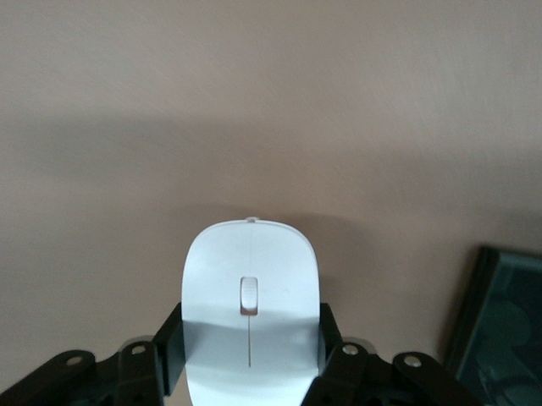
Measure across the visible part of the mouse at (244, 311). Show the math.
Real size ≈ 5.3 cm
Edges: (182, 311), (318, 311)
Apparent size = 318 − 182 = 136 px
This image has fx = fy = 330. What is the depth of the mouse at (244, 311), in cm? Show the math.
Distance from the camera = focal length × real size ÷ apparent size = 330 × 5.3 ÷ 136 = 12.9 cm
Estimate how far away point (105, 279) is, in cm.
18.5
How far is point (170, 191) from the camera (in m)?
0.168
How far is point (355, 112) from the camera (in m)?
0.150
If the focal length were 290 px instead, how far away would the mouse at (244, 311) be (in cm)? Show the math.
Distance from the camera = focal length × real size ÷ apparent size = 290 × 5.3 ÷ 136 = 11.3 cm
